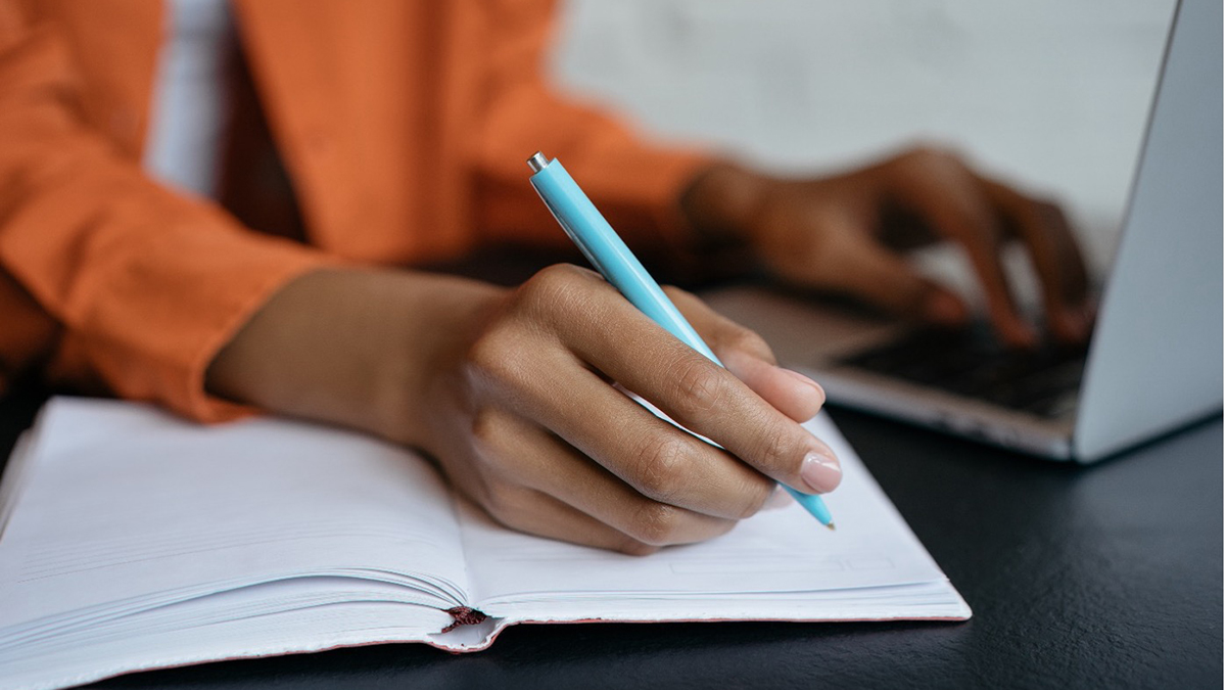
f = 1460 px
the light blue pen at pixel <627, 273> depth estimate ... 38.9 cm
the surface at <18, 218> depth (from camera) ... 52.9 cm
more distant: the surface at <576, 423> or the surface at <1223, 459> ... the surface at <1223, 459>
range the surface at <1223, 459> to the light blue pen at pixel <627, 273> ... 22.8 cm
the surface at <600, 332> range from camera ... 38.4 cm
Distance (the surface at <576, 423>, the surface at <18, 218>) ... 26.1 cm
